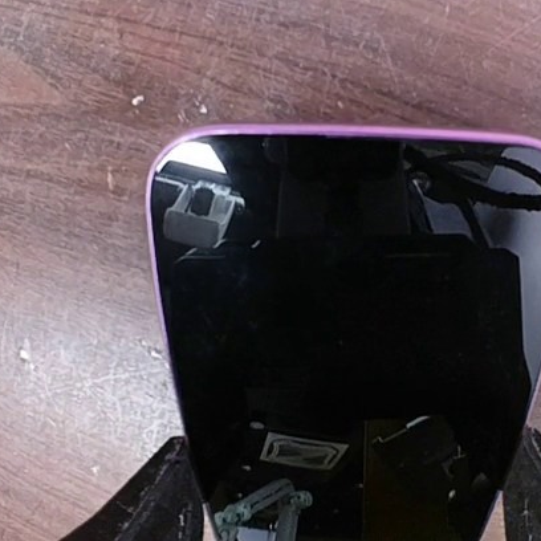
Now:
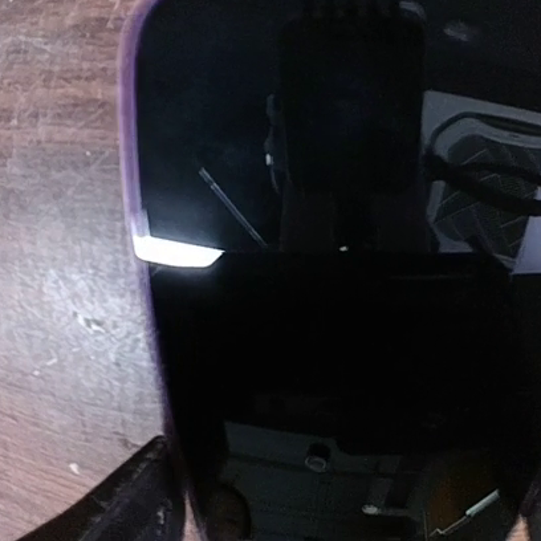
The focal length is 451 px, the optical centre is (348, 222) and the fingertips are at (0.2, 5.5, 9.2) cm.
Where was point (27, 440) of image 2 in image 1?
[59, 441]
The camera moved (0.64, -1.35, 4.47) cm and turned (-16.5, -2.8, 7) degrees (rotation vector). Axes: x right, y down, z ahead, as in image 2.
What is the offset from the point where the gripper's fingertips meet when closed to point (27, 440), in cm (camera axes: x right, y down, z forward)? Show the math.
Same point in image 1: (59, 441)
Lens distortion: noticeable, but triangulation still works here
Without the rotation = (59, 441) rotated by (16.5, 2.8, -7) degrees = (132, 321)
Shift in y = 321 - 440 = -119 px
Pixels from centre = 321 - 222 = 99 px
Depth = (focal length * move down - pixels from centre * move ahead) / shift = (451 * (-1.35) - 99 * 4.47) / (-119) = (-608.85 - 442.53) / (-119) = -1051.38 / (-119) = 8.8 cm
Right of the camera ~ -8.5 cm
Down from the camera ~ 5.8 cm
From the fingertips = (right, down, depth) - fingertips = (-8.5, 5.8, 8.8) - (0.2, 5.5, 9.2) = (-8.7, 0.3, -0.4) cm
Between the fingers? no
